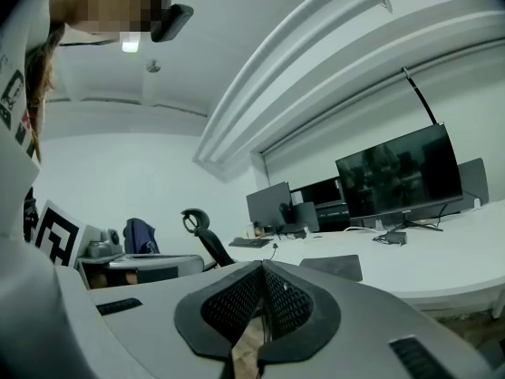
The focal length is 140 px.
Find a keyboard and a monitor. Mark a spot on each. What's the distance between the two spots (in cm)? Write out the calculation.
Keyboard: pixel (240, 241), depth: about 121.0 cm
Monitor: pixel (270, 204), depth: about 121.8 cm
Offset in the image plane: about 44.0 cm
Depth offset = 121.8 - 121.0 = 0.8 cm
Straight-line distance = sqrt(offset in the image plane^2 + depth offset^2) = sqrt(44.0^2 + 0.8^2) = 44.0 cm
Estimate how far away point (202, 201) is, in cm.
194.2
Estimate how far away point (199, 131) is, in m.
2.172
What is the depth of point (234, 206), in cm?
210.4
